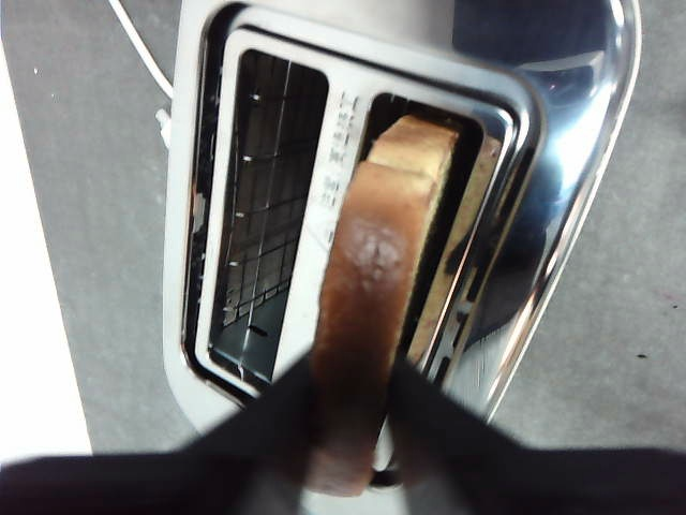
### So how far away from us is point (125, 168) in this picture?
488 millimeters

### So how far away from us is the toaster at pixel (557, 193) in this picture?
136 millimeters

### So how far away from us is point (196, 424) in this picture?
247 millimeters

### So how far away from us is point (157, 210) in this picture?
491 millimeters

### So how far away from us is point (642, 149) in this picture?
277 millimeters

### So how far away from us is point (552, 101) in this picture?
127 millimeters

